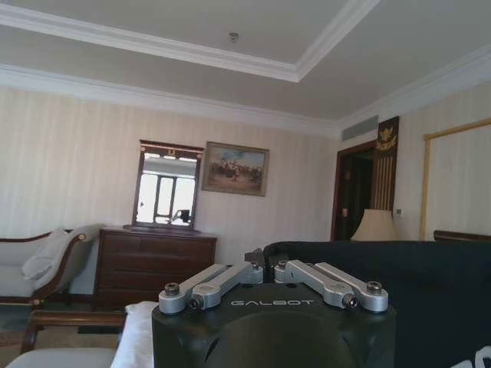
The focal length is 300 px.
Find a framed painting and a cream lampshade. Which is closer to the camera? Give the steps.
Framed painting: pixel (235, 169), depth ~ 377.8 cm
Cream lampshade: pixel (376, 225), depth ~ 263.8 cm
Compare the depths: 263.8 < 377.8
Closer to the camera: cream lampshade
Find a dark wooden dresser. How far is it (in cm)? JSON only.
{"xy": [154, 264], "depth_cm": 306.8}
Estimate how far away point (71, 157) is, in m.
3.373
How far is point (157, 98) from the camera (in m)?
3.594
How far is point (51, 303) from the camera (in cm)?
313.5
